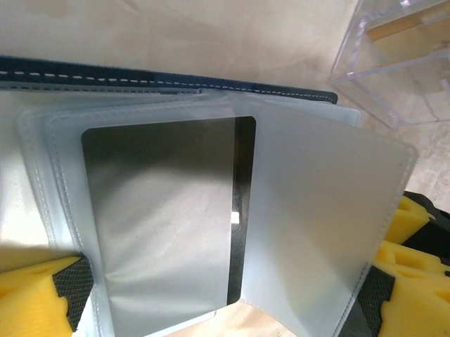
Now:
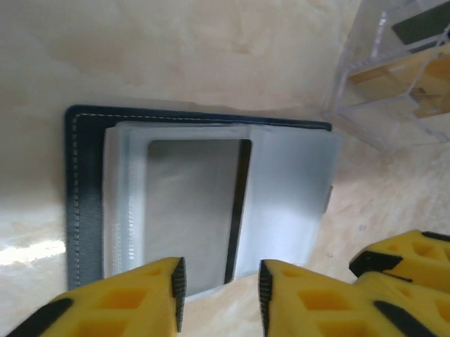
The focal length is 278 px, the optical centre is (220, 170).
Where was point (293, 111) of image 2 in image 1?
[295, 74]
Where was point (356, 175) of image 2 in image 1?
hidden
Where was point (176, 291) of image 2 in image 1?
on the gripper
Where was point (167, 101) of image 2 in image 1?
[111, 47]
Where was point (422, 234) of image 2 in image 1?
moved
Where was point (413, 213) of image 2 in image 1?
hidden
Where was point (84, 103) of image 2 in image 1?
out of view
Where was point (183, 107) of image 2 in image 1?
[139, 59]
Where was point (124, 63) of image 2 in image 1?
out of view
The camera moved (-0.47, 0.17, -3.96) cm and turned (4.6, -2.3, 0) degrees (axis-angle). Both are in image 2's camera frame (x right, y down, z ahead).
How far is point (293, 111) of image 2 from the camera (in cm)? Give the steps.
In image 1: (295, 74)
Lens distortion: small
With the camera's turn undone = (295, 74) rotated by (-4.6, 2.3, 0) degrees = (305, 97)
Shift in y = 97 - 111 = -14 px
Pixels from centre = 97 - 170 = -73 px
Depth = (focal length * move down - pixels from centre * move ahead) / shift = (278 * 0.17 - (-73) * (-3.96)) / (-14) = (47.26 - 289.08) / (-14) = -241.82 / (-14) = 17.3 cm
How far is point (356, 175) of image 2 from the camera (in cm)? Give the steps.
In image 1: hidden, so can't triangulate
Depth ≈ 23.7 cm
